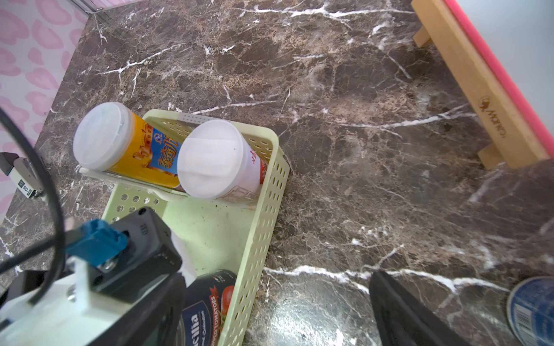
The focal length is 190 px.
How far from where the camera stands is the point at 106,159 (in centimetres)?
17.8

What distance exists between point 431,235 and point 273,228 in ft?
0.569

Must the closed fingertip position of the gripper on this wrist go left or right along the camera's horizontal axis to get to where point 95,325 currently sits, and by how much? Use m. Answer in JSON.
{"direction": "left", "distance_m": 0.101}

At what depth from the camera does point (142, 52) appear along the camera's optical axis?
45.4 cm

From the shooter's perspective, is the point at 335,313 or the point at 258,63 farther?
the point at 258,63

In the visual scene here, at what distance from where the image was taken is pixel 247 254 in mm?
176

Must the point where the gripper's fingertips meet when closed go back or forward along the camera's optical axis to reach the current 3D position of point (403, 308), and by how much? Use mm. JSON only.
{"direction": "back", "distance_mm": 22}

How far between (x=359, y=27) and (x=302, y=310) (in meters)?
0.364

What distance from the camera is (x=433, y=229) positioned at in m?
0.203

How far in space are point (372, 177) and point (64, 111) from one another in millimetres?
747

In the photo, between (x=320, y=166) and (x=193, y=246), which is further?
(x=193, y=246)

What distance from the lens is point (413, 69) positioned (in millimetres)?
245

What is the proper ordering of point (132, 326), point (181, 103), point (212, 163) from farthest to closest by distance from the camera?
point (181, 103) → point (212, 163) → point (132, 326)

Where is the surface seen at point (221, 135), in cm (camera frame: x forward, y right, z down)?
(16.5, -4.5, -3.0)

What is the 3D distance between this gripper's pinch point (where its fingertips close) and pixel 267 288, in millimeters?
172

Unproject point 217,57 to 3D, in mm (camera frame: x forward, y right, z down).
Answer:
(366, -109, -204)

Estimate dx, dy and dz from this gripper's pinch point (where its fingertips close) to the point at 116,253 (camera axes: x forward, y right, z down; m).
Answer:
(0.034, -0.106, -0.001)

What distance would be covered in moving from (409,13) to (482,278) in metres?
0.306

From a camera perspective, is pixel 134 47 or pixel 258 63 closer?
pixel 258 63

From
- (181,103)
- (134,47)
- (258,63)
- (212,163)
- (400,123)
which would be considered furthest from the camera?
(134,47)

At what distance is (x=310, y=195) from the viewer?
0.253 metres

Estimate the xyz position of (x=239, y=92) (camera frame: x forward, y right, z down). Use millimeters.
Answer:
(330, -59, -128)

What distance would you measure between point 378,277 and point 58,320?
0.161 meters

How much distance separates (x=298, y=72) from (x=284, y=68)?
2.6 cm

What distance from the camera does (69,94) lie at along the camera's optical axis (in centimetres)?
52.4

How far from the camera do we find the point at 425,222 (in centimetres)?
20.7

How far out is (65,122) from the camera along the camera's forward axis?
0.500 metres
